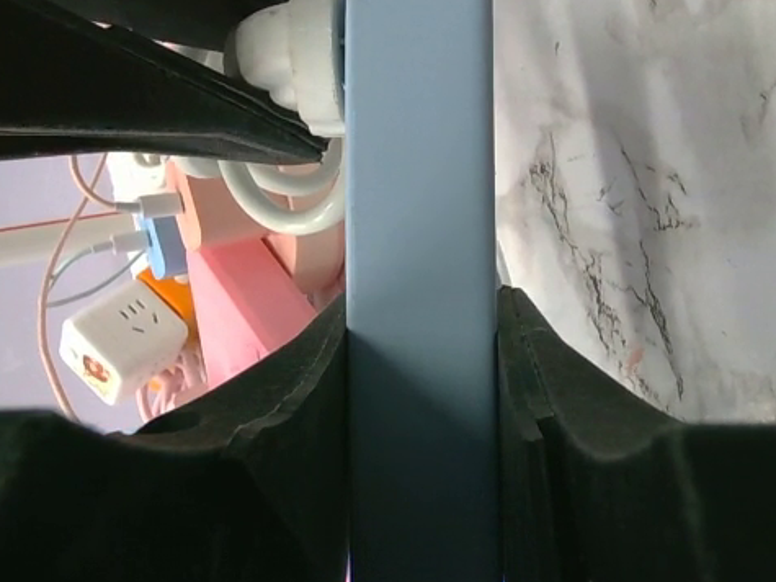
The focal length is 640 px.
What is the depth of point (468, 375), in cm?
11.1
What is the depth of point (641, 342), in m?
0.197
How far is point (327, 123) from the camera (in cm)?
13.0
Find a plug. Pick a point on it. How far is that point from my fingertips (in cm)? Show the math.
Where the fingertips would meet: at (439, 302), depth ~ 14.9 cm
Plug: at (126, 337), depth ~ 42.6 cm
Ahead = object depth - fingertip depth = 42.6 - 14.9 = 27.7 cm
Right of the fingertips ~ -22.2 cm
Down from the fingertips ~ 5.9 cm
Straight-line distance = sqrt(ahead**2 + right**2 + down**2) = sqrt(27.7**2 + (-22.2)**2 + 5.9**2) = 36.0 cm
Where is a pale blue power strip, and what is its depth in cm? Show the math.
Position in the image: (420, 152)
Edges: (349, 244), (494, 242)
Size in pixels = sqrt((494 - 349)**2 + (244 - 242)**2) = 145 px
Physical size ~ 2.6 cm
Depth = focal length * physical size / size in pixels = 640 * 2.6 / 145 = 11.5 cm
